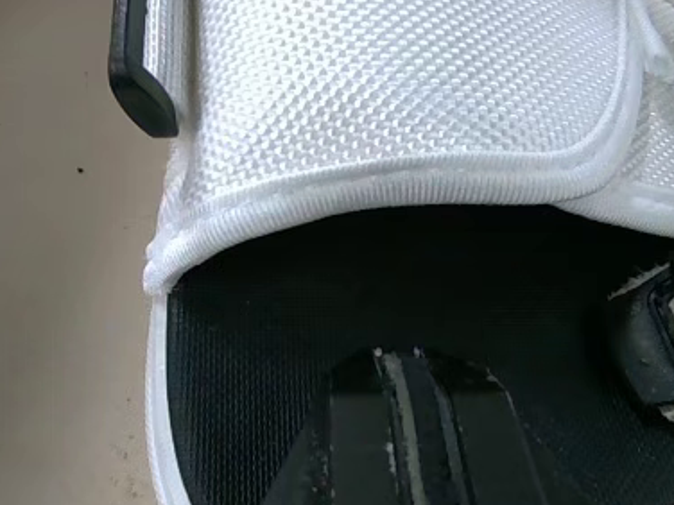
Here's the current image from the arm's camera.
I'd like the distance from the camera to the point at 533,38. Answer in centimetres. Tell me briefly.
=> It's 10.7cm away.
Guess how far the point at 135,453 is from the lens. Answer in centimetres. Tell me briefly.
=> The camera is 11.3cm from the point at 135,453.
Along the camera's depth axis, how much farther is the point at 54,205 than the point at 79,428? Answer in centimetres. Tell me briefly.
=> The point at 54,205 is farther by 2.6cm.
